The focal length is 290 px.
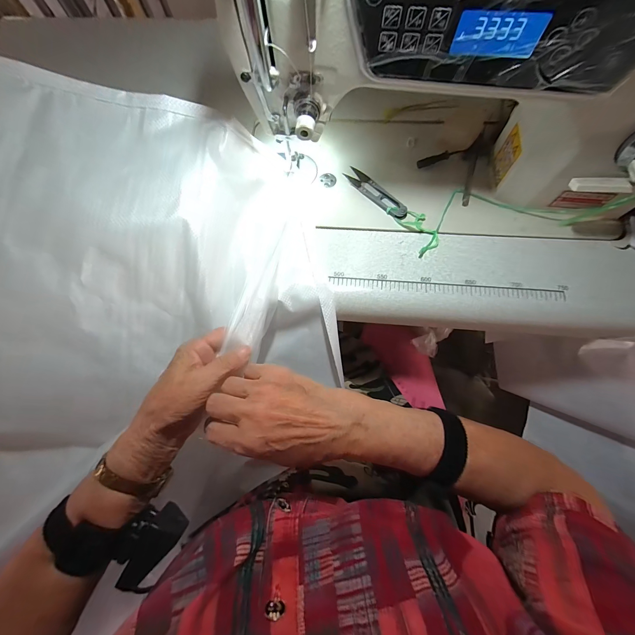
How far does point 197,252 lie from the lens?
298 millimetres

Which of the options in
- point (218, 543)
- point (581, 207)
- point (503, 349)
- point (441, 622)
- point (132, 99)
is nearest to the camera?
point (441, 622)

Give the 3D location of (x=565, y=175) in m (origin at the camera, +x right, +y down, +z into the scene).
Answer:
(0.250, -0.144, 0.297)

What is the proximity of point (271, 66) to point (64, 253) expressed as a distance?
246 millimetres

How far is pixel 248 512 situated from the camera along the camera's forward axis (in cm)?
25.3

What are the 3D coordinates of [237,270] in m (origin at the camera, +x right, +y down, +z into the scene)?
(-0.090, -0.053, 0.330)

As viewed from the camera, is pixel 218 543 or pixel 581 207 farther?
pixel 581 207

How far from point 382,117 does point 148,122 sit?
293mm

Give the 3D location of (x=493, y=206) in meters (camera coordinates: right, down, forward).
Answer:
(0.216, -0.136, 0.361)

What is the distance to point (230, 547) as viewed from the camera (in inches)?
9.12

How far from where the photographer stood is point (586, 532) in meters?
0.201

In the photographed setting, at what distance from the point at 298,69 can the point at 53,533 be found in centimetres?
41.7

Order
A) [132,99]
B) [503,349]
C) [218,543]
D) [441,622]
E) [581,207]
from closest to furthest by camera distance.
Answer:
[441,622] < [218,543] < [132,99] < [581,207] < [503,349]

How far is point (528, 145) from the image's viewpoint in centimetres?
29.9

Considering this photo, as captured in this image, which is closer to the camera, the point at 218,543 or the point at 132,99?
the point at 218,543

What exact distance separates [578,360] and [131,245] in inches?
22.61

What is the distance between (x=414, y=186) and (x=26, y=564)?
1.692ft

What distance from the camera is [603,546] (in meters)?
0.193

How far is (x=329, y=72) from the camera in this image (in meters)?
0.241

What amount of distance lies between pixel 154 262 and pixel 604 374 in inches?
22.79

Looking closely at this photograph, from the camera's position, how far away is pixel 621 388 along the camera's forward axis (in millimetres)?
385

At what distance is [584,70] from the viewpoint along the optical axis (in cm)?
21.0

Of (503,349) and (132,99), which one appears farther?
(503,349)
